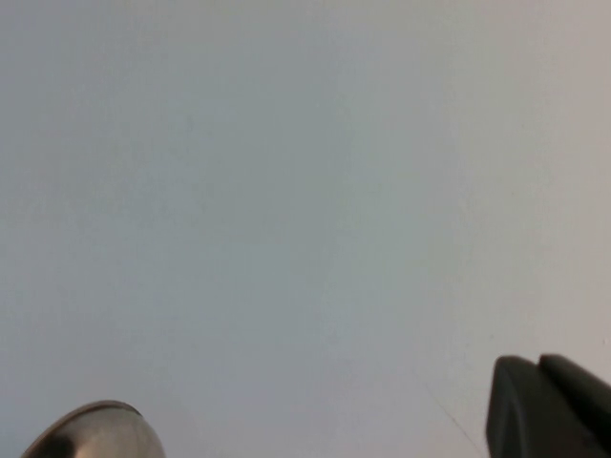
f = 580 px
### Say the depth of the surface at x=277, y=270. Measure in mm. Roughly is fine.
Approximately 535 millimeters.

### Can you tell how far the surface at x=171, y=37 is from the camera in mm? Roughly is fine.
Roughly 500 millimeters from the viewpoint.

### what depth is the surface at x=355, y=111 at
Measure in mm. Roughly is fine.
It's about 513 millimeters away.

